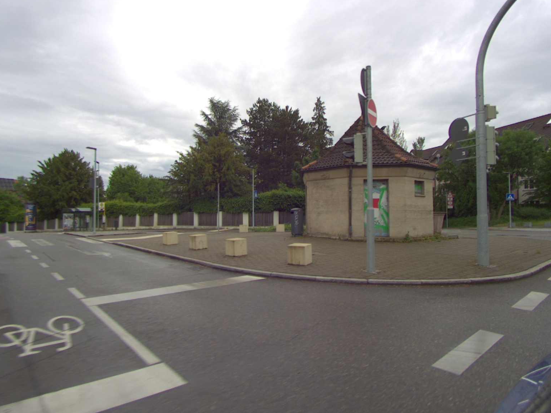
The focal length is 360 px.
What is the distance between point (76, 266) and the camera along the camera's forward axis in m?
8.50

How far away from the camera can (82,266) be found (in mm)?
8493

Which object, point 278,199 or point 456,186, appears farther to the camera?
point 456,186

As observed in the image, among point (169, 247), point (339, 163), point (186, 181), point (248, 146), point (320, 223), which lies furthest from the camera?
point (248, 146)

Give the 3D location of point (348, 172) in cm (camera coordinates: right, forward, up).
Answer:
(256, 1283, 116)

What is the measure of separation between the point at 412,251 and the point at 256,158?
39.2m

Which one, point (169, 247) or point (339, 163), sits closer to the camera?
point (169, 247)

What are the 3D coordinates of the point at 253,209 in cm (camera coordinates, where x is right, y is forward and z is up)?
(-180, 2887, -19)

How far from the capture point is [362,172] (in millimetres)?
12643

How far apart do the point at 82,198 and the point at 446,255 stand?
49360mm

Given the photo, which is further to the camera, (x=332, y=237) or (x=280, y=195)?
(x=280, y=195)

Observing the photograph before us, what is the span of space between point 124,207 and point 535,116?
57.7 m

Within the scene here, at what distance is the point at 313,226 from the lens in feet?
46.3

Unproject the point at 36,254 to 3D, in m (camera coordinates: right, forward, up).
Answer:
(-7.53, 10.66, -1.47)

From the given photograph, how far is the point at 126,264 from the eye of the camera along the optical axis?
902 cm

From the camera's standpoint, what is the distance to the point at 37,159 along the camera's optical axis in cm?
4700

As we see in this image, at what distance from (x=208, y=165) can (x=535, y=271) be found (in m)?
26.0

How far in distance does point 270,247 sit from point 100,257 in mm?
5166

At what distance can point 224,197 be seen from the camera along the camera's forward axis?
32.8m

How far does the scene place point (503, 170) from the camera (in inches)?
1582

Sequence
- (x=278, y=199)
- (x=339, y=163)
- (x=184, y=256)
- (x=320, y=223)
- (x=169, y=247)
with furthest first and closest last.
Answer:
(x=278, y=199) → (x=320, y=223) → (x=339, y=163) → (x=169, y=247) → (x=184, y=256)

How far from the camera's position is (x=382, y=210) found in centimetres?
1298

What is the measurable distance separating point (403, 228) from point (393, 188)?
53.6 inches
